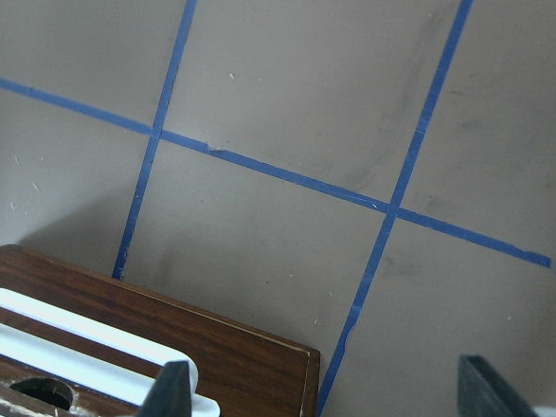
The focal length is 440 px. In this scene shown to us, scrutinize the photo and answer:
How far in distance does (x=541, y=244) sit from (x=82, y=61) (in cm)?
47.5

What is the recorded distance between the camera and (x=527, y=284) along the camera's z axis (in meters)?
0.41

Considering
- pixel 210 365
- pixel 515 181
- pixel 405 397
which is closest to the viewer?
pixel 210 365

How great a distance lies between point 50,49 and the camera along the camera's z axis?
0.44 m

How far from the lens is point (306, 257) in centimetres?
43.5

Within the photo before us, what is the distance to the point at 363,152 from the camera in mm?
414

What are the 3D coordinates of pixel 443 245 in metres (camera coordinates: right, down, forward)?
(0.158, 0.036, 0.415)

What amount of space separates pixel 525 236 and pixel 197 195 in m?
0.32

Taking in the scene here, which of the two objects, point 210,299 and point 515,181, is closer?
point 515,181

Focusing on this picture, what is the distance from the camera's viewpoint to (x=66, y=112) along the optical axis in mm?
450

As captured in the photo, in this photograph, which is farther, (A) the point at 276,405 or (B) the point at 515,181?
(B) the point at 515,181

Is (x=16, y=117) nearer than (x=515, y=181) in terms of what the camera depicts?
No

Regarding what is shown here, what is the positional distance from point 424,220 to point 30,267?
1.256 ft

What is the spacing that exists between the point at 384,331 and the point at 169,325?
0.679ft

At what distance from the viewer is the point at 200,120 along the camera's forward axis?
431mm

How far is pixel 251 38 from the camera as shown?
16.32 inches

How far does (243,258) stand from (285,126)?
0.14 metres

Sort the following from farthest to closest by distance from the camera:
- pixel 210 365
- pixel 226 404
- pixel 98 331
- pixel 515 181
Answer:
1. pixel 515 181
2. pixel 210 365
3. pixel 226 404
4. pixel 98 331

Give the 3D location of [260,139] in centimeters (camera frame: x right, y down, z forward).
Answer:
(-1.7, -6.7, 42.6)

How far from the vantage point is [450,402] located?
0.43 m

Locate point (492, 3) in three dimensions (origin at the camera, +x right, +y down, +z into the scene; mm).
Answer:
(189, -181, 381)

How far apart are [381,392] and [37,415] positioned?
31.5cm

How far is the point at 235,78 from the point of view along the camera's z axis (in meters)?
0.42
